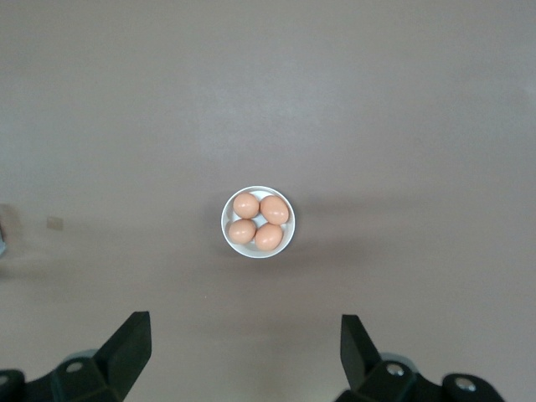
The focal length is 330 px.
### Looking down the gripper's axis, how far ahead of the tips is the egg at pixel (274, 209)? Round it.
14 inches

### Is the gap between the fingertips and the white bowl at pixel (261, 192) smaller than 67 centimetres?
Yes

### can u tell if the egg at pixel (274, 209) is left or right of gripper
Right

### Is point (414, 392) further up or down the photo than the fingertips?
Down

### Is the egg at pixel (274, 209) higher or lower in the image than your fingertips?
Higher

